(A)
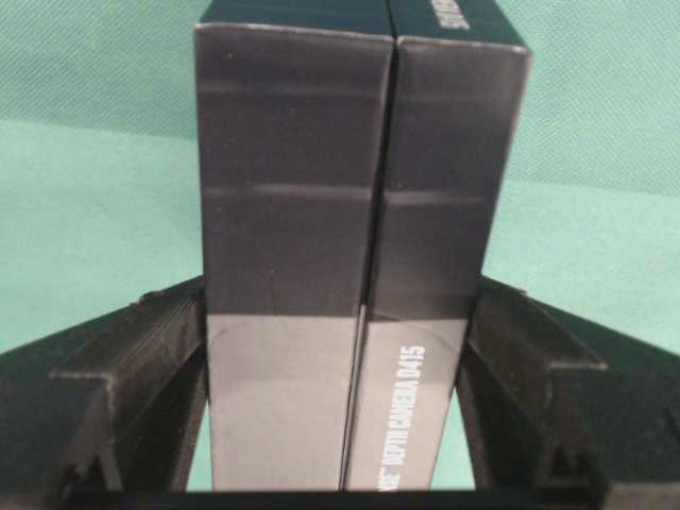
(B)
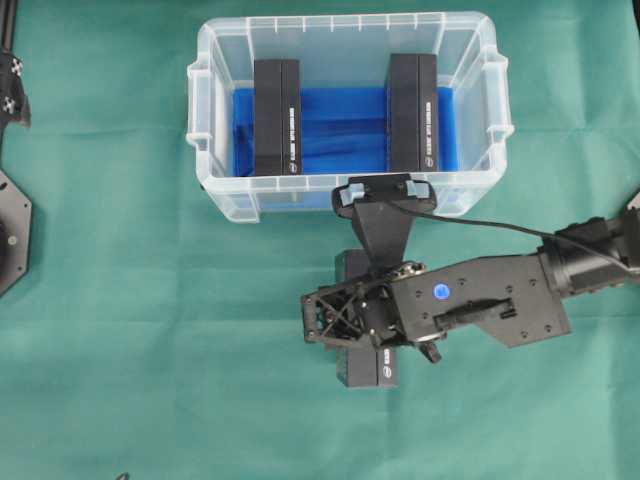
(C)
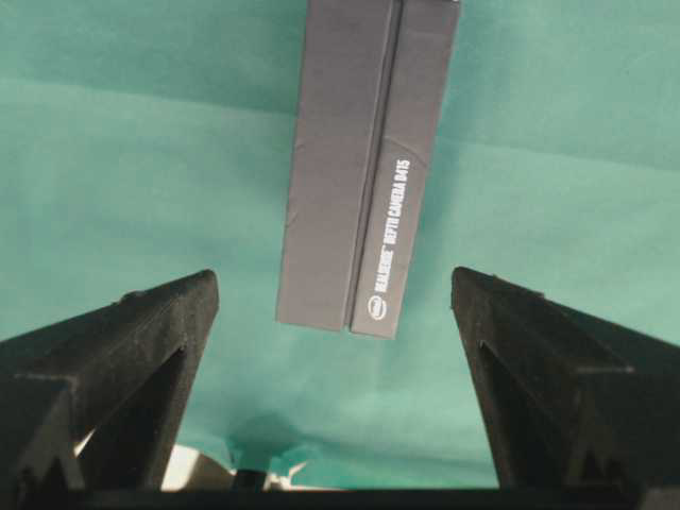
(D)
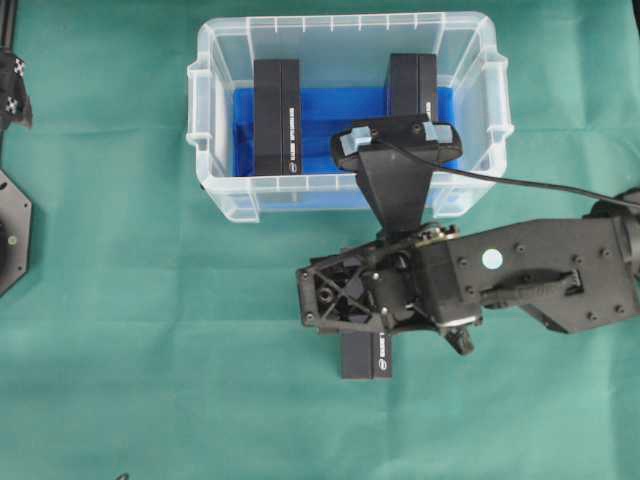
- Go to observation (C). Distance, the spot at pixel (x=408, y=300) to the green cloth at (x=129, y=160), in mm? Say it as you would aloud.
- one hundred seventy-three millimetres
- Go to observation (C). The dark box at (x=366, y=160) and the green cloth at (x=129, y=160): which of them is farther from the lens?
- the green cloth
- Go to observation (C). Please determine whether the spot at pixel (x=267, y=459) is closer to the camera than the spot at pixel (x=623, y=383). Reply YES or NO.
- NO
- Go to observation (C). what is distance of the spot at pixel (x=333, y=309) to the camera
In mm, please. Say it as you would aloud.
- two hundred ninety-six millimetres
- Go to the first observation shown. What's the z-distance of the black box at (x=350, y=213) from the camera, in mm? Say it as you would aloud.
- one hundred twenty-three millimetres
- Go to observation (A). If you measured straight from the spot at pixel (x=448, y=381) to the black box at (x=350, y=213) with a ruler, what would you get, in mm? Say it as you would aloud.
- forty-four millimetres
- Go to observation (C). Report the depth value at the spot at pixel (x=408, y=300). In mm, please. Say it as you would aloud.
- three hundred ninety-one millimetres
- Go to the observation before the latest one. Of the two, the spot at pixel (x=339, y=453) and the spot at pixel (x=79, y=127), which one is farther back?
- the spot at pixel (x=339, y=453)
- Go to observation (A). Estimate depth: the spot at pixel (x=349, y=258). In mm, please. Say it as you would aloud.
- one hundred twenty-eight millimetres
